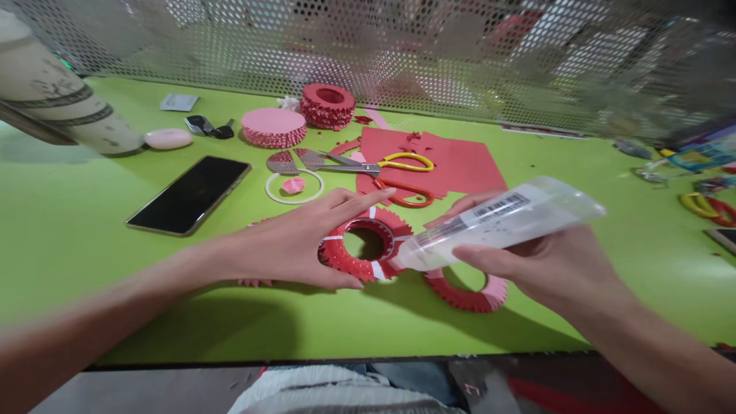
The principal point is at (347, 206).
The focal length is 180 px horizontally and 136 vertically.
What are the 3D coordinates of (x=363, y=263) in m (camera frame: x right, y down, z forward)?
(0.016, 0.076, 0.181)

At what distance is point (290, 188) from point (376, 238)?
0.158 m

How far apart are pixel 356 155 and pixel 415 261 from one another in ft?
0.888

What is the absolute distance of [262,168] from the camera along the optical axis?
30.3cm

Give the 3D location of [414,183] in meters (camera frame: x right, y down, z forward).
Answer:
(0.119, -0.054, 0.320)

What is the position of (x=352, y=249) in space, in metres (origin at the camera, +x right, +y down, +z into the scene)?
(0.007, 0.076, 0.242)

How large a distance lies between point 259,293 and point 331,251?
100mm

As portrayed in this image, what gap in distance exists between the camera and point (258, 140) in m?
0.317

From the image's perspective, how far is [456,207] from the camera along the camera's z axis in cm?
14.6

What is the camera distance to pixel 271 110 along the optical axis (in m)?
0.336

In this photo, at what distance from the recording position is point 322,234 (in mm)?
164

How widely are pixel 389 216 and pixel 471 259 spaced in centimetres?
10.8

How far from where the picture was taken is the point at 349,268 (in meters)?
0.176

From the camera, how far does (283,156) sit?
35.8 centimetres

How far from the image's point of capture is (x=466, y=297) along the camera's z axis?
21.9 cm

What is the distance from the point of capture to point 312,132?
15.06 inches
